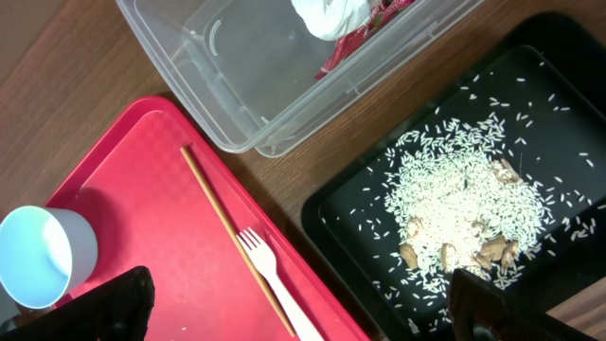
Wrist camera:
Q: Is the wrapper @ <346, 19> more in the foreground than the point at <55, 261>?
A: Yes
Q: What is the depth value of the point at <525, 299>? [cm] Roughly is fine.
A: Roughly 27 cm
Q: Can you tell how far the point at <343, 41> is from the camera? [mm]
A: Roughly 301 mm
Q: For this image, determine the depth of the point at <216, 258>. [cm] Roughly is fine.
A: Roughly 35 cm
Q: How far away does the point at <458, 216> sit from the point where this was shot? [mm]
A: Roughly 287 mm
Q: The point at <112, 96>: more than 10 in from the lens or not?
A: Yes
